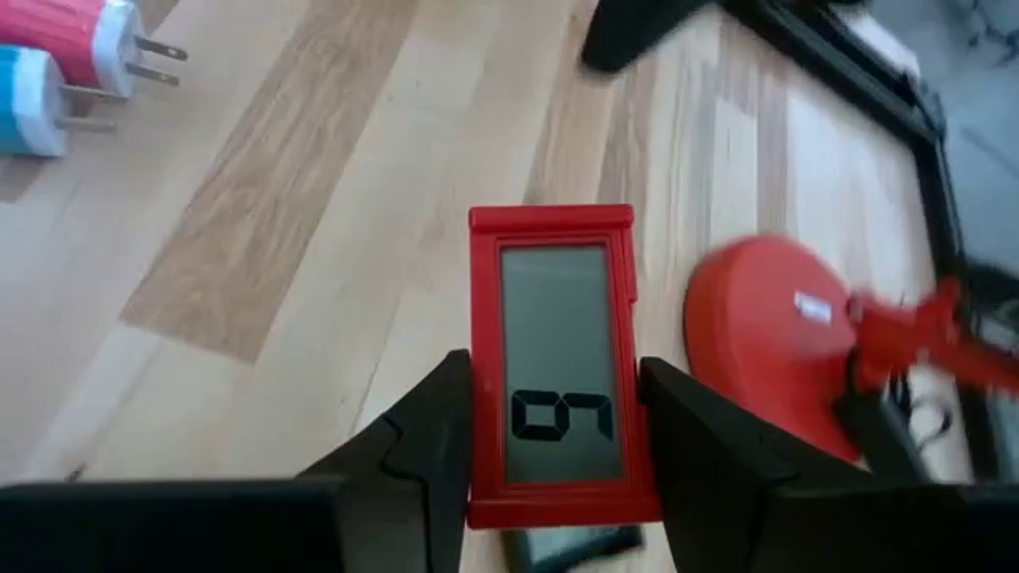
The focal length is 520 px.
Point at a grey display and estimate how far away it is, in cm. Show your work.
Pixel: (564, 446)
Endpoints: (559, 249), (564, 481)
Apparent size = √((564 − 559)² + (481 − 249)²) = 232 px
Physical size ≈ 4.4 cm
Distance = focal length × physical size / apparent size = 520 × 4.4 / 232 = 9.9 cm
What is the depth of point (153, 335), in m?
0.18
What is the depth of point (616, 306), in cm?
9.9
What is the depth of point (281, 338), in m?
0.20
